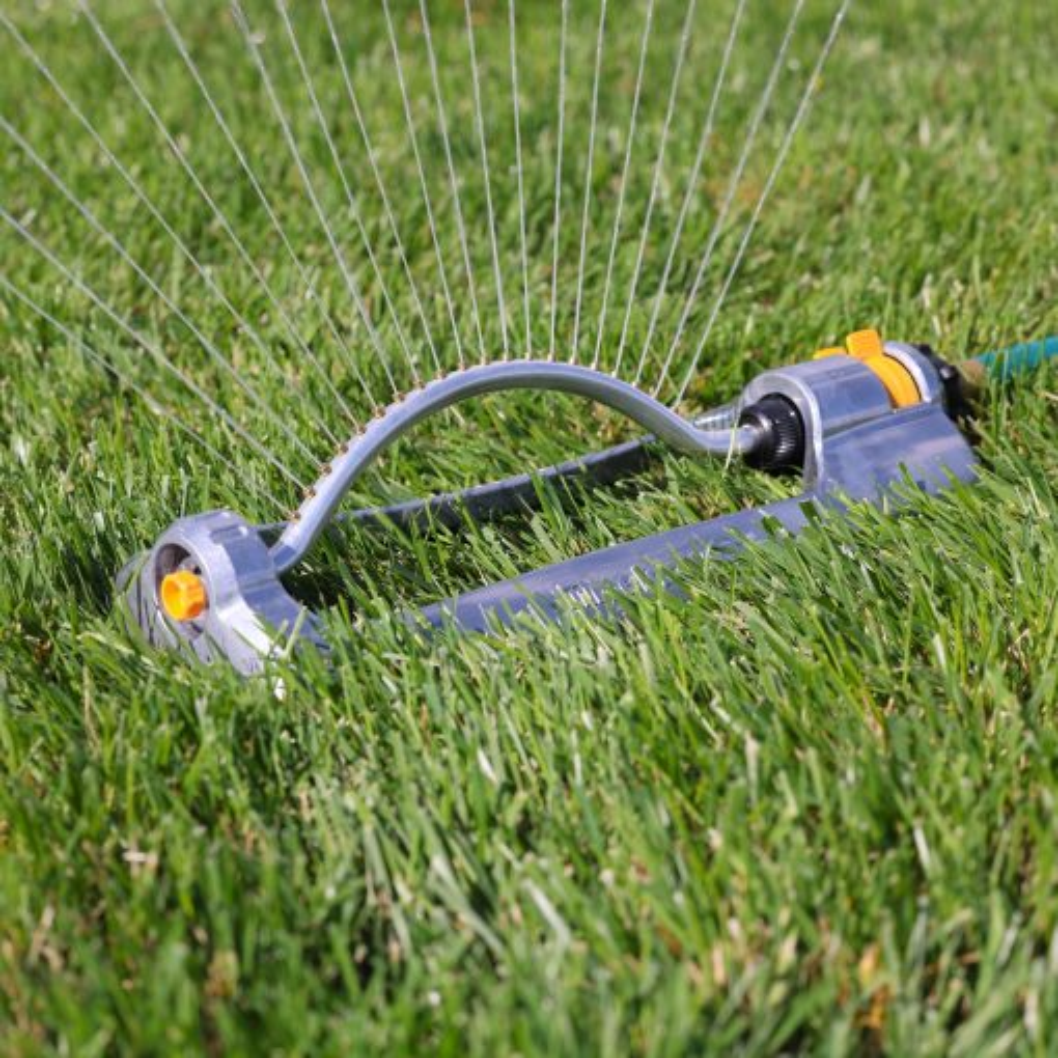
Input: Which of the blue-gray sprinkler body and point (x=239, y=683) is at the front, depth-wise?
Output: point (x=239, y=683)
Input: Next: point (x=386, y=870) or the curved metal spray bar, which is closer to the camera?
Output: point (x=386, y=870)
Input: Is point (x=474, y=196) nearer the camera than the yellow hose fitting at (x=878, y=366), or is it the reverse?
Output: yellow hose fitting at (x=878, y=366)
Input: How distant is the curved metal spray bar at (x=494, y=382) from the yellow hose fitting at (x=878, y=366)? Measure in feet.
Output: 0.8
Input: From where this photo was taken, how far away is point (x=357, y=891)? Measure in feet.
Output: 3.4
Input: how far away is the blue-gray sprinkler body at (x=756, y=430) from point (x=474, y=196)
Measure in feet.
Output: 1.7
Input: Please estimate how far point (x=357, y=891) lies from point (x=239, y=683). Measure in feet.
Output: 0.5
